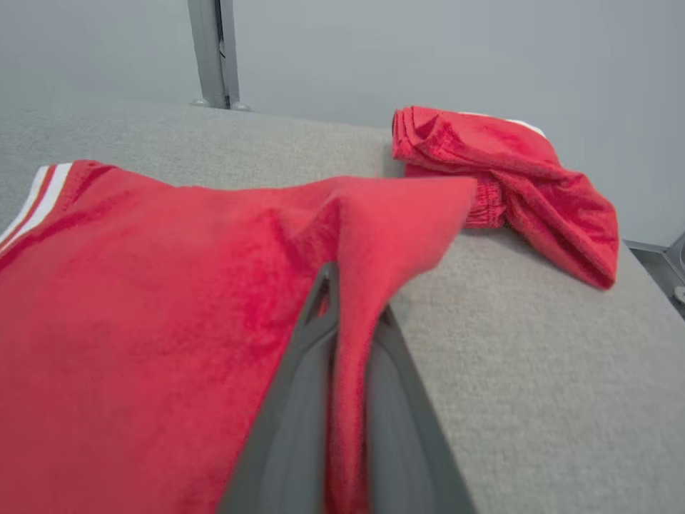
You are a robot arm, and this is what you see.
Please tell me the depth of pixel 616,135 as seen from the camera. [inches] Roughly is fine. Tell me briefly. Roughly 24 inches from the viewpoint.
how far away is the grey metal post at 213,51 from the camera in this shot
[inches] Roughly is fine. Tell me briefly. I'd estimate 22 inches.
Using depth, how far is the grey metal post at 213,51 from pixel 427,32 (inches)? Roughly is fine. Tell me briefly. roughly 13 inches
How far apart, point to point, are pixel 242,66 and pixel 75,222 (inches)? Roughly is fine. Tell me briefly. My estimate is 20 inches.
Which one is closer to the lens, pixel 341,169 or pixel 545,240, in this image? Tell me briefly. Should be pixel 545,240.
